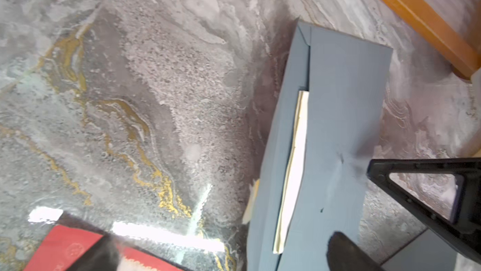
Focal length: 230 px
Which way should a virtual pan shift the view, left or right, so that the envelope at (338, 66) drifts toward the centre?
right
If the gripper sweeps from the far left of the camera view to the far right, does it pass the envelope after or before passing its current position?
after
